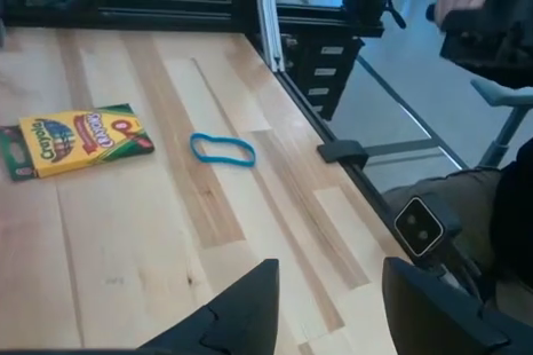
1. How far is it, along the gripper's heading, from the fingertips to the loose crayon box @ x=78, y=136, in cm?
~24.1 centimeters
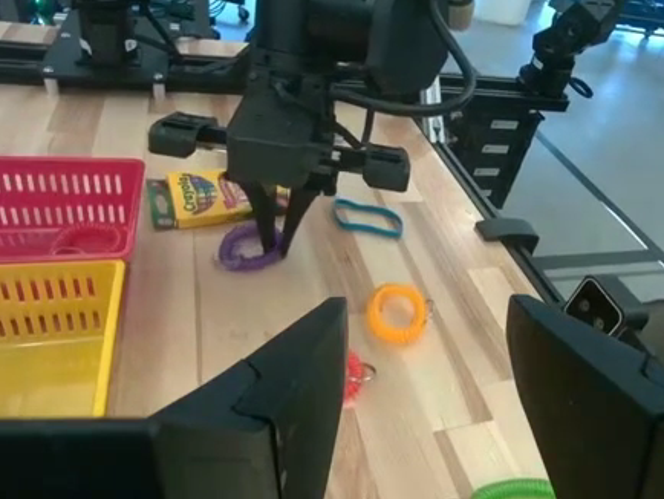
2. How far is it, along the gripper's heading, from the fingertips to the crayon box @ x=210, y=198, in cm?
~31.1 centimeters
